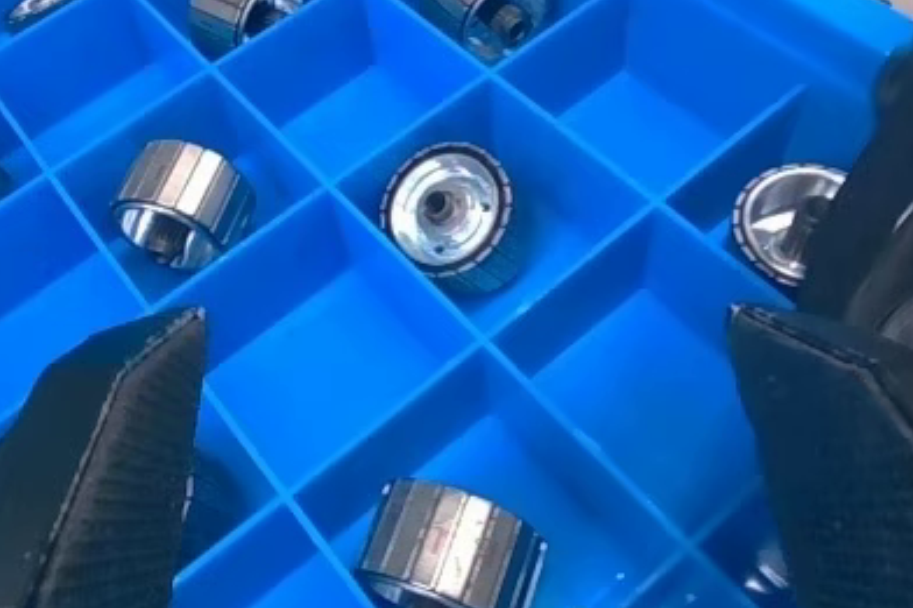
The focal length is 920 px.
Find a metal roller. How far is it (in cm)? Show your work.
Location: (185, 206)
Endpoints: (155, 260), (214, 151)
Size in the image = √((214 - 155)² + (260 - 151)²) = 124 px
True size ≈ 3.3 cm
Depth = focal length × true size / size in the image = 920 × 3.3 / 124 = 24.5 cm
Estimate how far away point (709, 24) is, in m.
0.229
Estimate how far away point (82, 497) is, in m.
0.067
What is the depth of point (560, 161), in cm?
22.6
